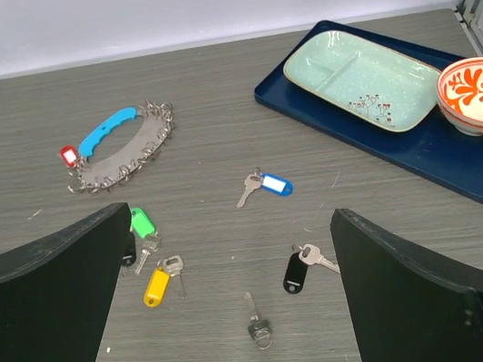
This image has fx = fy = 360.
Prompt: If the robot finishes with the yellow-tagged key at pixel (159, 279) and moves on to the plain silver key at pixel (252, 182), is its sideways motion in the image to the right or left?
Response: Right

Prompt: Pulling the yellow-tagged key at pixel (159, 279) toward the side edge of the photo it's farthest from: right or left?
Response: Right

